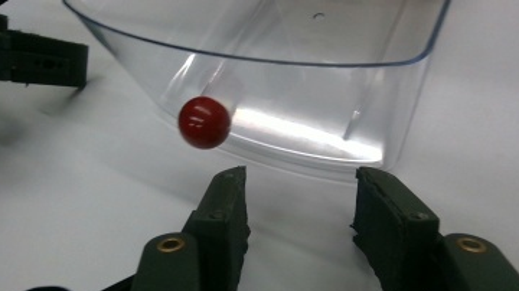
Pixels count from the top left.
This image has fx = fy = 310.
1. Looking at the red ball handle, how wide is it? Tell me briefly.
Around 1.6 cm across.
